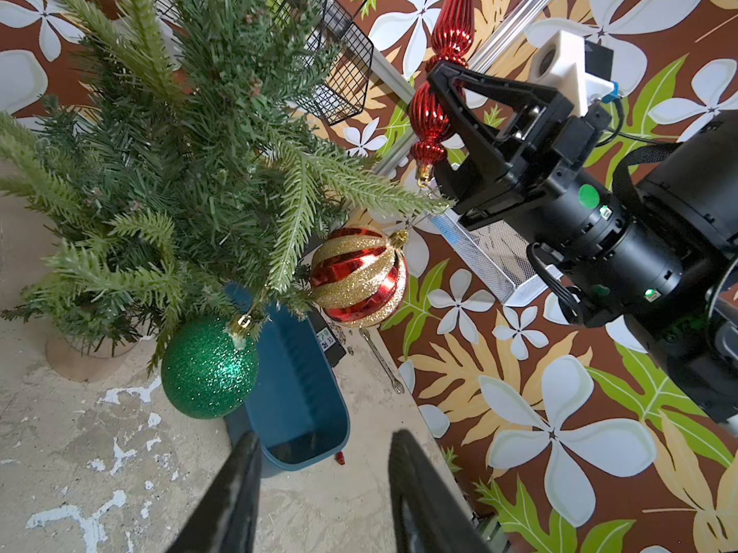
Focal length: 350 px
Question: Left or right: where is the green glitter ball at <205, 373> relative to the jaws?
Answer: left

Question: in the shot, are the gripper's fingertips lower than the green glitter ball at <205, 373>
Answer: yes

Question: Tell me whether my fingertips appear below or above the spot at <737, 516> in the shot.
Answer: above

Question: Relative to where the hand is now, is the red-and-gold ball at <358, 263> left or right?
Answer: right

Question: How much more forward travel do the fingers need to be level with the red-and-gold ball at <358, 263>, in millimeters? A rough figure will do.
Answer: 150mm

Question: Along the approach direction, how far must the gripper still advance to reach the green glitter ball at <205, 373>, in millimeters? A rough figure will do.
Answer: 82mm

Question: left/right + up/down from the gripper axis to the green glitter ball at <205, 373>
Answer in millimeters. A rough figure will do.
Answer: 67mm to the left, 54mm down

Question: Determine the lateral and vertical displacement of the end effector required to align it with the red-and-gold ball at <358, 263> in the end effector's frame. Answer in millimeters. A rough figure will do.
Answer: 22mm to the right, 26mm down

